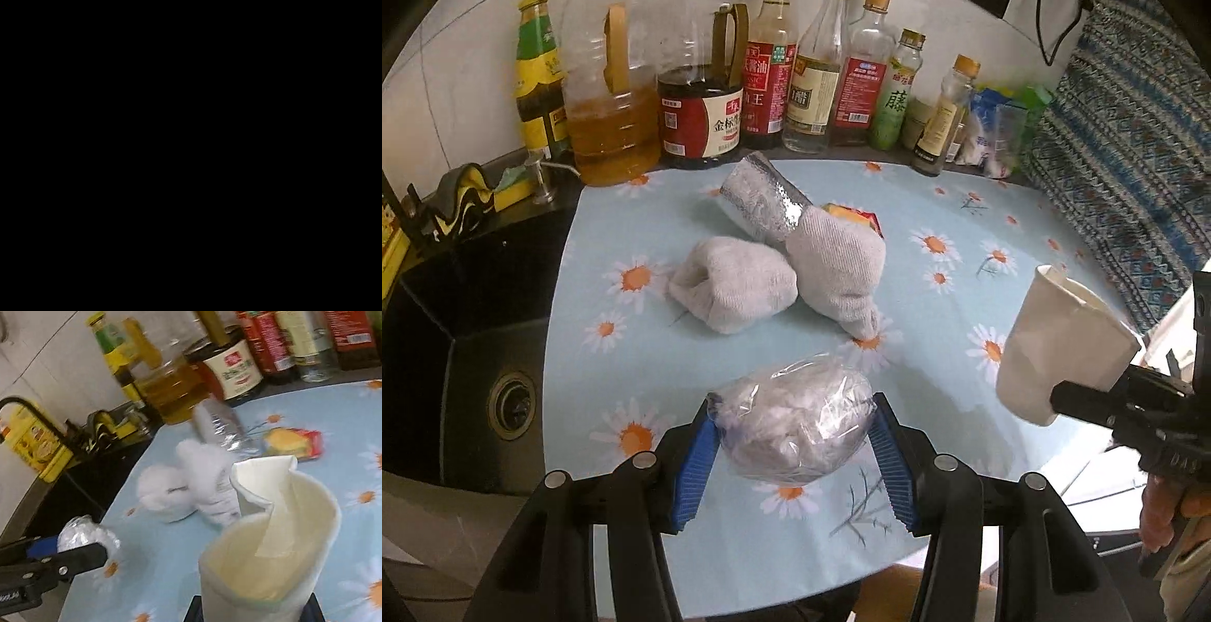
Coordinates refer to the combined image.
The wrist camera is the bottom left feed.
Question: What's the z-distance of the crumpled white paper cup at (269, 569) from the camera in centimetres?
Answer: 10.6 centimeters

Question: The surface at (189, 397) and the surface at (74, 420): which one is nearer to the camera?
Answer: The surface at (189, 397)

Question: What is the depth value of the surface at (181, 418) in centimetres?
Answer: 52.8 centimeters

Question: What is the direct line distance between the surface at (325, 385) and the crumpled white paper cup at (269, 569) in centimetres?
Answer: 35.5 centimeters

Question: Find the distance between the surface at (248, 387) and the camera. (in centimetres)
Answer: 44.5 centimeters

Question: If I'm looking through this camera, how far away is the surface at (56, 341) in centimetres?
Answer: 64.0 centimeters

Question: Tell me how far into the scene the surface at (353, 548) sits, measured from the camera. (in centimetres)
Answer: 19.0 centimeters

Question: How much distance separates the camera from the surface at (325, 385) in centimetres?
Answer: 37.9 centimeters

